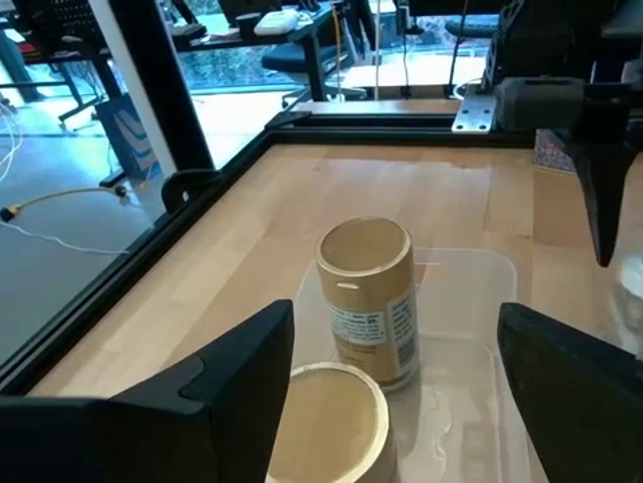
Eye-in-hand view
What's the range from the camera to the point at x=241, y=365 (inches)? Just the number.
2.8

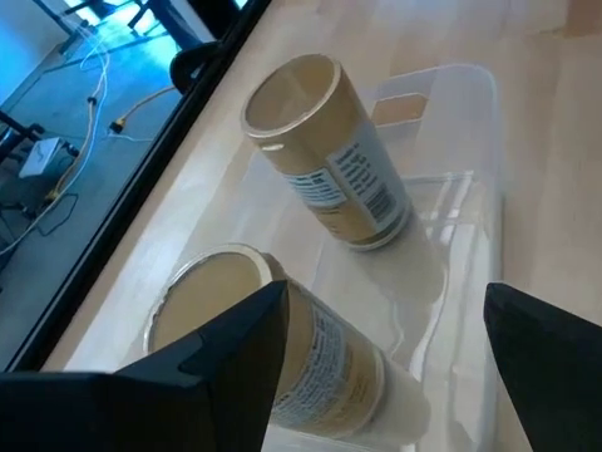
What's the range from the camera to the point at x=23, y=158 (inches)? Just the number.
130.6

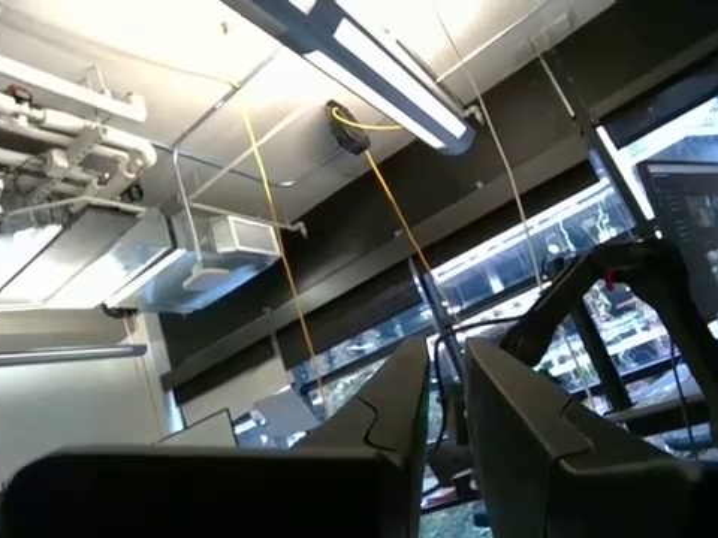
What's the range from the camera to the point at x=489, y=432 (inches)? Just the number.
3.2

